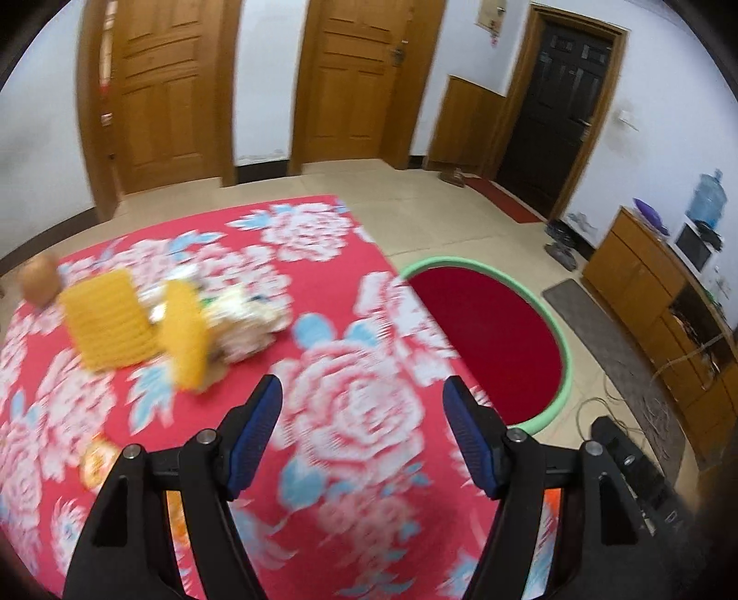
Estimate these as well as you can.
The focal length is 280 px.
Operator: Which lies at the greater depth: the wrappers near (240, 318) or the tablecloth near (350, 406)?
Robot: the tablecloth
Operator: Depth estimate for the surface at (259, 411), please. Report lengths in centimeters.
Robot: approx. 9.0 centimeters
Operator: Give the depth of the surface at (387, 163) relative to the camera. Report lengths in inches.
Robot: approx. 85.7 inches
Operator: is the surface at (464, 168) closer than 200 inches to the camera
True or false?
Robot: true
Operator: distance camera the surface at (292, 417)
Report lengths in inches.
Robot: approx. 7.3 inches
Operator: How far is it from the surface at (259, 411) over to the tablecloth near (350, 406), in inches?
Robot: approx. 4.6 inches
